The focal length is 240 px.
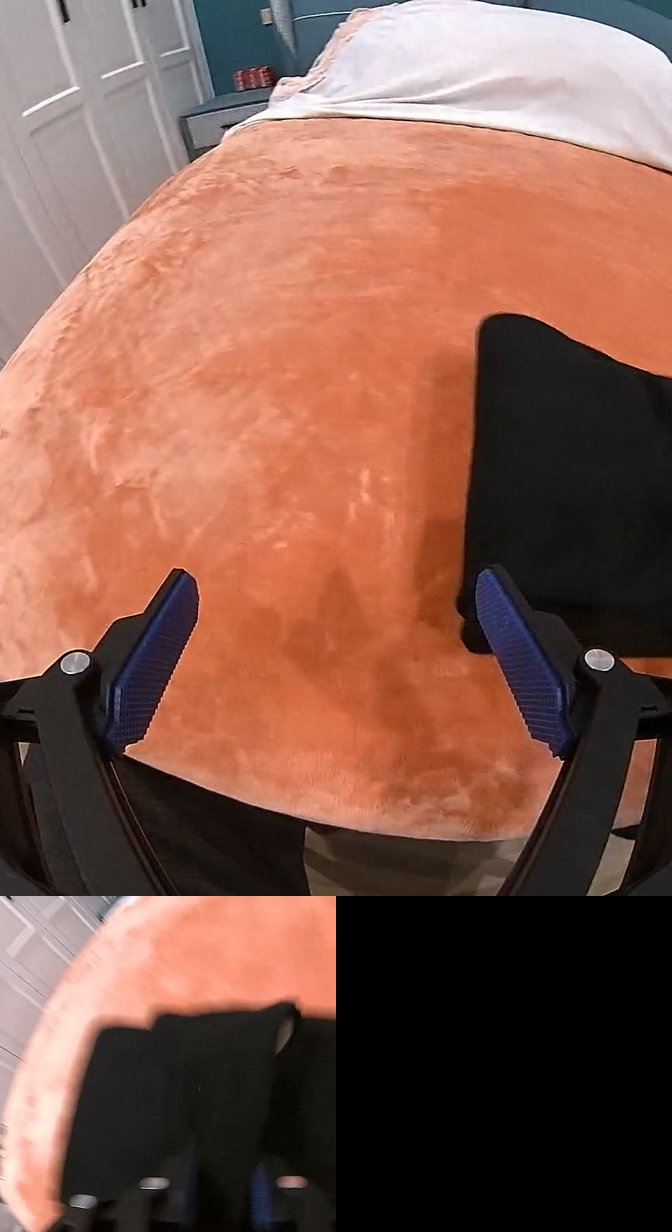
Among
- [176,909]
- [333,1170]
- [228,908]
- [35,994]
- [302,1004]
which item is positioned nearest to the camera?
[333,1170]

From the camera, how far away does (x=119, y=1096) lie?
0.22 m

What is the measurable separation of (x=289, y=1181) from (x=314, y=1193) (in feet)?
0.04

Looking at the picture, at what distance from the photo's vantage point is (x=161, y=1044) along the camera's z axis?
22.4 cm

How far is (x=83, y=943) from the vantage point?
1.59 metres

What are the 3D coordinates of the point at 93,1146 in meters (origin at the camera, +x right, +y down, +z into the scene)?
(-0.074, 0.076, 0.212)

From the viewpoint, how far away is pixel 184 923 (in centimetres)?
44.5

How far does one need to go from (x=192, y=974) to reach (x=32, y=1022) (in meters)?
1.28

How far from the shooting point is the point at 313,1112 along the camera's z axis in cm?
13.5

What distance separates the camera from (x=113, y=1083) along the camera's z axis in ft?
0.75

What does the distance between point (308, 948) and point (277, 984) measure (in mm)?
73

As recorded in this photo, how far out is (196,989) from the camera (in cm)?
29.7

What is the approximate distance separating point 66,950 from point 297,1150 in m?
1.80

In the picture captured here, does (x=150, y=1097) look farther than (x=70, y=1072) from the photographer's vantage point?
No

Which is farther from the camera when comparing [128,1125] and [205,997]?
[205,997]

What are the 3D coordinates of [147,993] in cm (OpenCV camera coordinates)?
(-3.6, -11.0, 36.6)

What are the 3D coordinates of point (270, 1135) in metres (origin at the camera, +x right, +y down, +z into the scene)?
(0.067, 0.048, 0.142)

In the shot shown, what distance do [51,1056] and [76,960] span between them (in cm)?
52.5

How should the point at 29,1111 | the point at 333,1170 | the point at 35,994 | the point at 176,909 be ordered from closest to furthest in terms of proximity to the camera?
the point at 333,1170 < the point at 29,1111 < the point at 176,909 < the point at 35,994

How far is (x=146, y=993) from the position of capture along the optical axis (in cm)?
36.9

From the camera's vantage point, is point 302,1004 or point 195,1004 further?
point 195,1004

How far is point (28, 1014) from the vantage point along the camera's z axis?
1230 millimetres

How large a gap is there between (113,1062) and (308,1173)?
200 millimetres
